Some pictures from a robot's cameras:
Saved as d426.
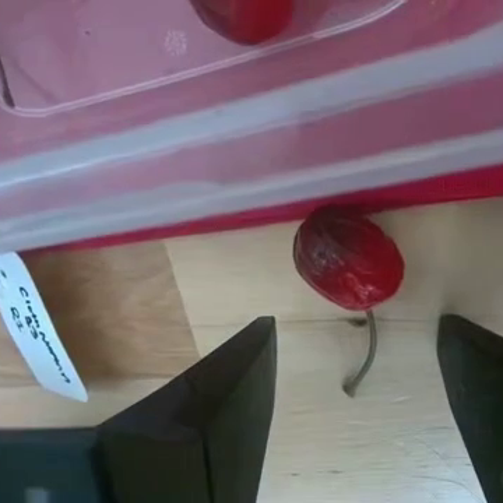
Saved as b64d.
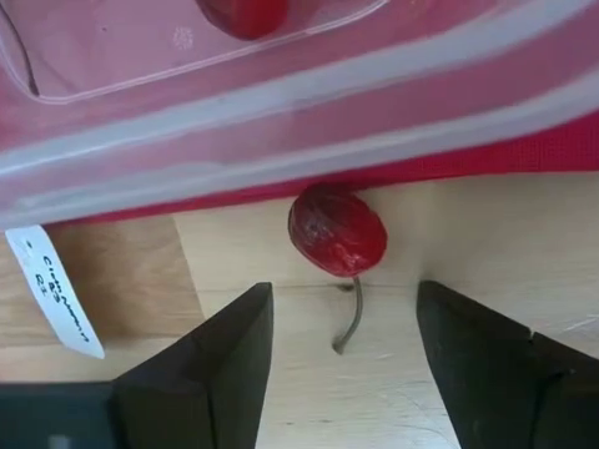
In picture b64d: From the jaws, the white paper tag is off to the left as seen in the photo.
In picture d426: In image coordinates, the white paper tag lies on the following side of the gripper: left.
